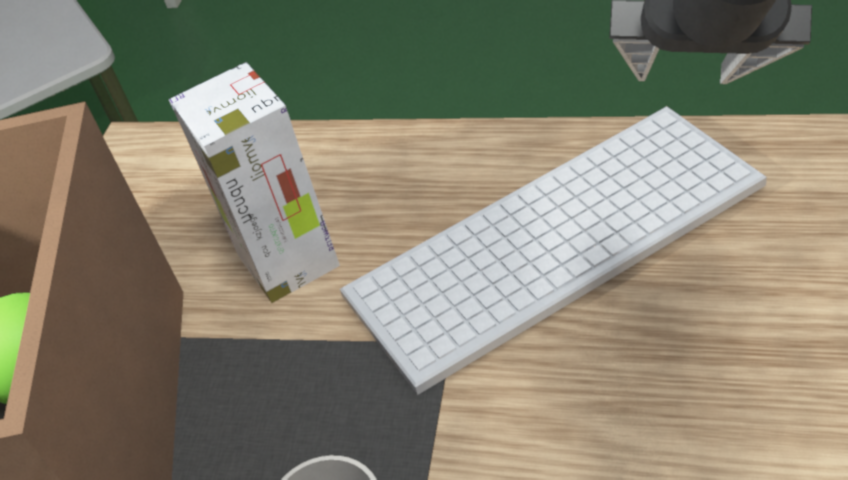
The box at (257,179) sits 81 centimetres from the camera.
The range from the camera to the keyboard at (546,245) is 86 centimetres.
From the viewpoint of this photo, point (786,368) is 76 centimetres away.
